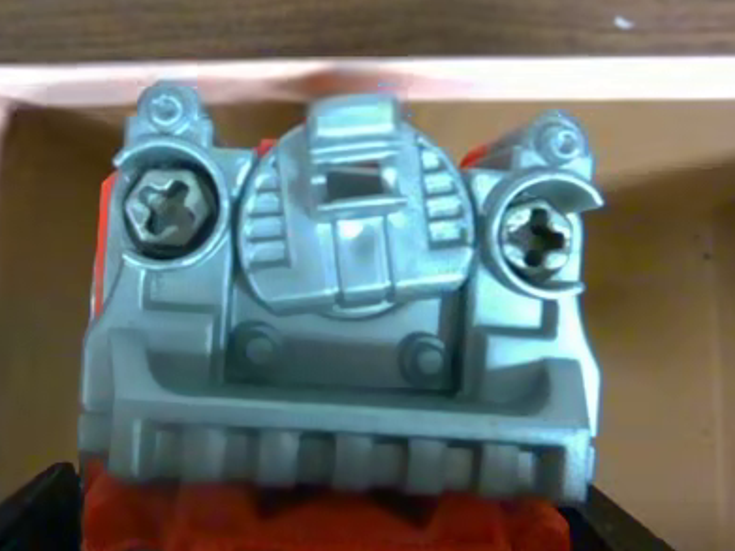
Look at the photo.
Question: What distance separates point 572,437 from the camera? Answer in m.
Answer: roughly 0.070 metres

Question: Between point 572,437 and point 153,277, how far is it? Answer in m.
Answer: roughly 0.050 metres

Question: So how far away from us is point 472,117 in this picture? Answer in m.
Answer: roughly 0.118 metres

Question: Which one is less deep in the scene, point 250,81 or point 412,243?
Answer: point 412,243

Question: What distance separates point 153,277 from the camera? Answer in m.
Answer: roughly 0.069 metres

Question: Where along the depth axis is point 476,298, counting from the camera? Answer in m.
Answer: roughly 0.076 metres

Question: If I'm looking through this camera, how far away is point 275,314? Answer in m.
Answer: roughly 0.074 metres

